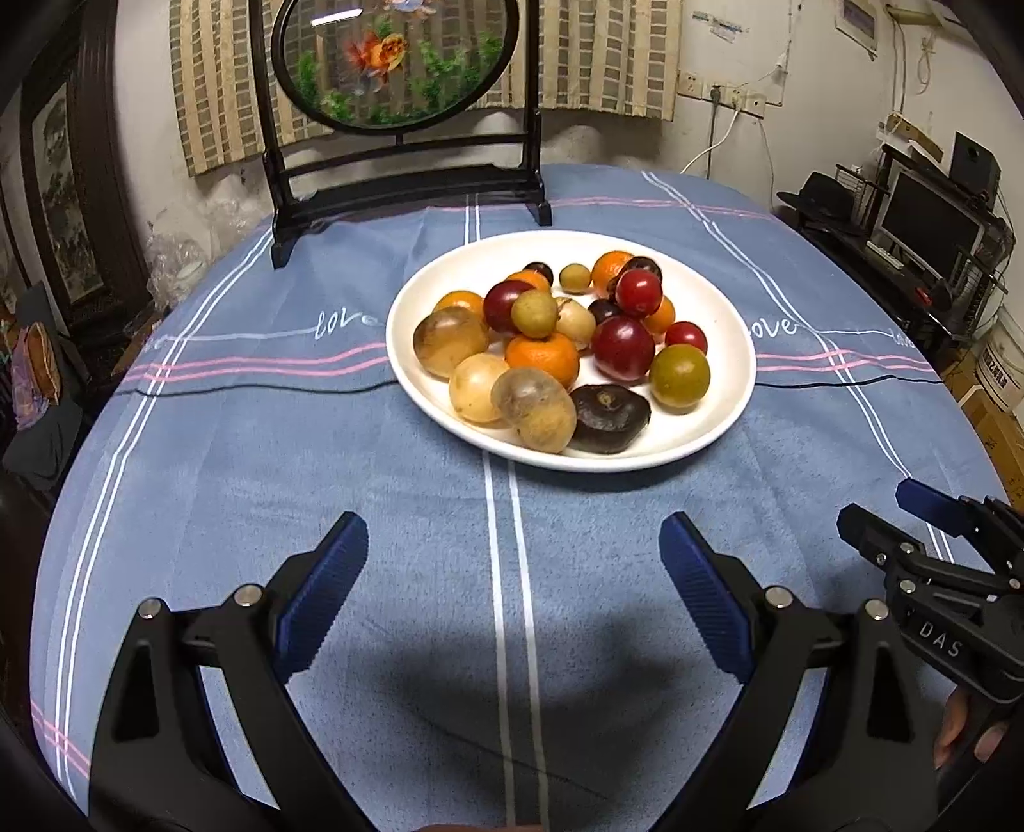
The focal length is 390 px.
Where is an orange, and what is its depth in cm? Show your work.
Pixel: (552, 353)
Endpoints: (510, 340), (579, 367)
Span in pixels = √((579 - 510)² + (367 - 340)²) = 74 px
Actual span ≈ 4.2 cm
Depth = focal length × actual span / span in pixels = 390 × 4.2 / 74 = 22.1 cm
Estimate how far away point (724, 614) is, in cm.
6.8
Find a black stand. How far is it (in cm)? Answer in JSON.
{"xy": [293, 215], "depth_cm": 42.6}
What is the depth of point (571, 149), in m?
0.960
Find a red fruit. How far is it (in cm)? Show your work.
Pixel: (499, 301)
Endpoints: (495, 330), (513, 280)
Span in pixels = √((513 - 495)² + (330 - 280)²) = 53 px
Actual span ≈ 3.4 cm
Depth = focal length × actual span / span in pixels = 390 × 3.4 / 53 = 25.0 cm
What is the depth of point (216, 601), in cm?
14.7
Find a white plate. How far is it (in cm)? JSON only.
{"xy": [474, 267], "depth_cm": 32.0}
